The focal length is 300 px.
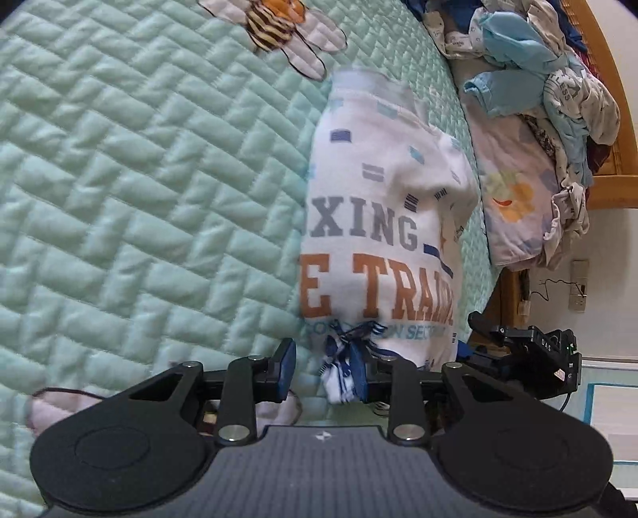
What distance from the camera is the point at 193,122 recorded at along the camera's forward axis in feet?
0.396

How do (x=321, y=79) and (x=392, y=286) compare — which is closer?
(x=392, y=286)

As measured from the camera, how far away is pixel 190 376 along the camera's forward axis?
0.084 metres

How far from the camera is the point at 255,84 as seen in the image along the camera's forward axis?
0.145 metres

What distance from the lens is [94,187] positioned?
0.299ft

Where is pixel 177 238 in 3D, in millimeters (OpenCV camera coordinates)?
(-64, -16, 119)

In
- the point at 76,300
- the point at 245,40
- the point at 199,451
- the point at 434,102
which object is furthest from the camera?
the point at 434,102

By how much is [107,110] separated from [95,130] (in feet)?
0.036

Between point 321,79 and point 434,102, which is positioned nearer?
point 321,79

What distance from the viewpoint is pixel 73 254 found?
0.086 metres

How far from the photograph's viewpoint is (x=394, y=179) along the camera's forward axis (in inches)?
6.67

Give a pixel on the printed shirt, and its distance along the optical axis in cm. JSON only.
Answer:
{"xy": [383, 223], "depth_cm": 16.3}

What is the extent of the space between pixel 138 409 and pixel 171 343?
0.059m

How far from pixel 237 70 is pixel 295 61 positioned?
0.052 meters

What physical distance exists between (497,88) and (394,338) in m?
0.471

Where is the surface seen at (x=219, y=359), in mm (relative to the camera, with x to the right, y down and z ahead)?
(-50, 40, 132)

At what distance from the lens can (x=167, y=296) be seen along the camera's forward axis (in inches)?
4.56

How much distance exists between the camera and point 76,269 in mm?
87
